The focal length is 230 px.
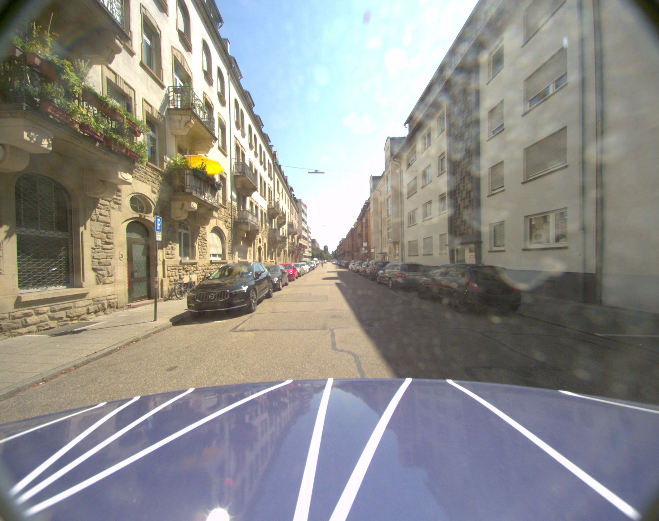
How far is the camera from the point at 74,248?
6.23 metres

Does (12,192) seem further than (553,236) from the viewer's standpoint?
No

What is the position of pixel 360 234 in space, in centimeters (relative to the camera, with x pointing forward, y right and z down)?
(5955, 767, -725)

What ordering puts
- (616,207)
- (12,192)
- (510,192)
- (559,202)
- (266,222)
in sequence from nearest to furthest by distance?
(12,192)
(616,207)
(559,202)
(510,192)
(266,222)

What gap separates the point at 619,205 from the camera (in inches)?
258

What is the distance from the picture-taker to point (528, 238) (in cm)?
959

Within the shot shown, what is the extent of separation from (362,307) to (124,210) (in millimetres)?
8621

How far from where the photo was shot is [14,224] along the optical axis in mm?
5131

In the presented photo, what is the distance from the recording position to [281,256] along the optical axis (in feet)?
119

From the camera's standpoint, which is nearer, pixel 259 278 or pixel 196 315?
pixel 196 315

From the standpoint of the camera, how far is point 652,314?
5.94 m

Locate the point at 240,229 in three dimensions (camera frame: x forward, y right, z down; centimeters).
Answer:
(1741, -681, -250)

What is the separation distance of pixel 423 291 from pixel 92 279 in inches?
421

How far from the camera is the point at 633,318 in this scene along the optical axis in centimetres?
601

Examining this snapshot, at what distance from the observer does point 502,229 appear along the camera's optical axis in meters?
11.2

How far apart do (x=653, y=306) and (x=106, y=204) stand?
50.4 ft

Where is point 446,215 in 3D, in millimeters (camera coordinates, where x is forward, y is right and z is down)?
(15626, 7815, -3241)

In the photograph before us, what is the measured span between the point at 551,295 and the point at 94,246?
15.1m

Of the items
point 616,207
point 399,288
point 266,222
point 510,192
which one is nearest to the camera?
point 616,207

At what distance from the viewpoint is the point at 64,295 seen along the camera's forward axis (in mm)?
5923

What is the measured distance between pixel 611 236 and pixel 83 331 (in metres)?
14.7

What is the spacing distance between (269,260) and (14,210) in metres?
22.8
